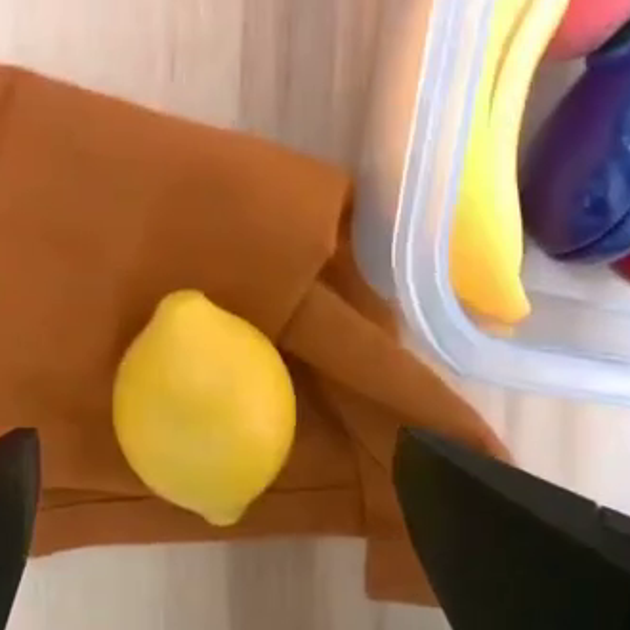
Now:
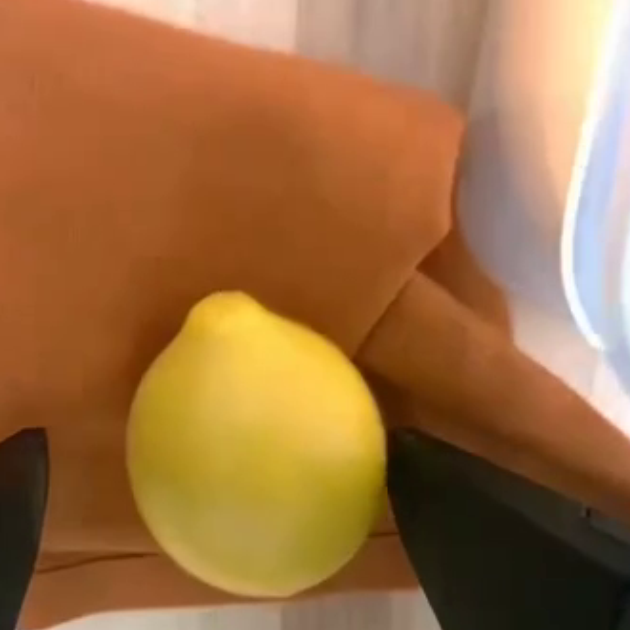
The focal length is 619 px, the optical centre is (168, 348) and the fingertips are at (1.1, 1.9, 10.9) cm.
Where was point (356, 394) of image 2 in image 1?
[274, 367]
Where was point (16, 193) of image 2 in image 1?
[39, 225]
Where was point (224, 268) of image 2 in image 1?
[184, 275]
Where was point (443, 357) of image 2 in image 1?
[335, 342]
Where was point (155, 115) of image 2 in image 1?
[139, 171]
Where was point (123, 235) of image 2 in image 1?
[114, 252]
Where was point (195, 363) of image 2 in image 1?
[163, 344]
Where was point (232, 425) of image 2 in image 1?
[190, 391]
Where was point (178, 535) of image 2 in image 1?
[154, 476]
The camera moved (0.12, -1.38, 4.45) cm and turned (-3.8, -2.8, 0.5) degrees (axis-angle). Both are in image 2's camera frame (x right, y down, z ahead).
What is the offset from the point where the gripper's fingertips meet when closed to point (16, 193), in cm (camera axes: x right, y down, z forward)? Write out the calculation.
Same point in image 1: (39, 225)
Lens distortion: small
Without the rotation = (39, 225) rotated by (3.8, 2.8, -0.5) degrees = (67, 184)
Parallax in x = 67 - 16 = 51 px
Pixels from centre = 67 - 168 = -101 px
Depth = (focal length × move right - pixels from centre × move ahead) / parallax = (619 × 0.12 - (-101) × 4.45) / 51 = (74.28 - (-449.45)) / 51 = 523.73 / 51 = 10.3 cm
Right of the camera = (x - centre x) × depth / focal length = (16 - 168) × 10.3 / 619 = -2.5 cm
Down from the camera = (y - centre y) × depth / focal length = (193 - 348) × 10.3 / 619 = -2.6 cm
From the fingertips = (right, down, depth) - fingertips = (-2.5, -2.6, 10.3) - (1.1, 1.9, 10.9) = (-3.6, -4.5, -0.6) cm
Would the fingertips close on that exact spot? no
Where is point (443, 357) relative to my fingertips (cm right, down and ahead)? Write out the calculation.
Same point in image 1: (335, 342)
Lens distortion: small
Without the rotation = (335, 342) rotated by (3.8, 2.8, -0.5) degrees = (368, 299)
Parallax in x = 368 - 443 = -75 px
Pixels from centre = 368 - 168 = 200 px
Depth = (focal length × move right - pixels from centre × move ahead) / parallax = (619 × 0.12 - 200 × 4.45) / (-75) = (74.28 - 890) / (-75) = -815.72 / (-75) = 10.9 cm
Right of the camera = (x - centre x) × depth / focal length = (443 - 168) × 10.9 / 619 = 4.8 cm
Down from the camera = (y - centre y) × depth / focal length = (357 - 348) × 10.9 / 619 = 0.2 cm
From the fingertips = (right, down, depth) - fingertips = (4.8, 0.2, 10.9) - (1.1, 1.9, 10.9) = (3.7, -1.7, 0.0) cm
Would the fingertips close on that exact spot? maybe
